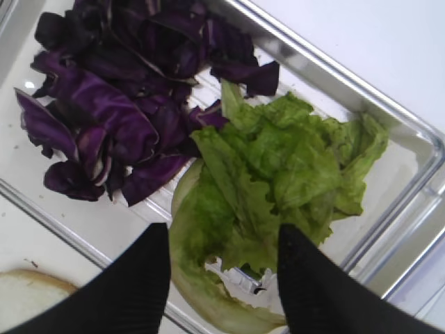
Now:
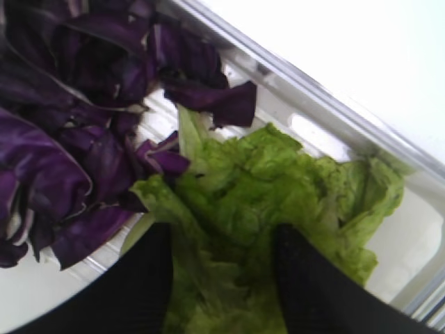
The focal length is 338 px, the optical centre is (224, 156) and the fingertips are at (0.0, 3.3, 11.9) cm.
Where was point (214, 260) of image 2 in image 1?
[252, 181]
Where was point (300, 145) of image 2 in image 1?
[312, 108]
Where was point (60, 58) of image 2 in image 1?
[143, 43]
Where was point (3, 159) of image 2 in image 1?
[96, 117]
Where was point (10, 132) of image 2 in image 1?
[103, 96]
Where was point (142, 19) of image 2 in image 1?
[200, 16]
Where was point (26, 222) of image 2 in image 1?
[106, 166]
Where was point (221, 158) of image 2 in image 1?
[253, 117]
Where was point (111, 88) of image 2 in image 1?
[173, 67]
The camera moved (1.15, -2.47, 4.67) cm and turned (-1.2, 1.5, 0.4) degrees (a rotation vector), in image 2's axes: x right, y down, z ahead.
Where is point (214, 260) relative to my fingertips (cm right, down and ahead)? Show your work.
Match in image 1: (252, 181)
Lens distortion: small
Without the rotation = (252, 181) rotated by (1.2, -1.5, -0.4) degrees = (243, 174)
Parallax in y = 174 - 260 = -86 px
Pixels from centre = 174 - 156 = 18 px
Depth = (focal length * move down - pixels from centre * move ahead) / parallax = (338 * (-2.47) - 18 * 4.67) / (-86) = (-834.86 - 84.06) / (-86) = -918.92 / (-86) = 10.7 cm
Right of the camera = (x - centre x) * depth / focal length = (214 - 224) * 10.7 / 338 = -0.3 cm
Down from the camera = (y - centre y) * depth / focal length = (260 - 156) * 10.7 / 338 = 3.3 cm
From the fingertips = (right, down, depth) - fingertips = (-0.3, 3.3, 10.7) - (0.0, 3.3, 11.9) = (-0.3, 0.0, -1.2) cm
Is that point where the fingertips would close? yes
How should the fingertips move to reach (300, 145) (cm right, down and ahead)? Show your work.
Match in image 1: (312, 108)
Lens distortion: small
Without the rotation = (312, 108) rotated by (1.2, -1.5, -0.4) degrees = (303, 101)
Parallax in y = 101 - 145 = -44 px
Pixels from centre = 101 - 156 = -55 px
Depth = (focal length * move down - pixels from centre * move ahead) / parallax = (338 * (-2.47) - (-55) * 4.67) / (-44) = (-834.86 - (-256.85)) / (-44) = -578.01 / (-44) = 13.1 cm
Right of the camera = (x - centre x) * depth / focal length = (300 - 224) * 13.1 / 338 = 2.9 cm
Down from the camera = (y - centre y) * depth / focal length = (145 - 156) * 13.1 / 338 = -0.4 cm
From the fingertips = (right, down, depth) - fingertips = (2.9, -0.4, 13.1) - (0.0, 3.3, 11.9) = (2.9, -3.7, 1.2) cm
Is that point where the fingertips would close? no
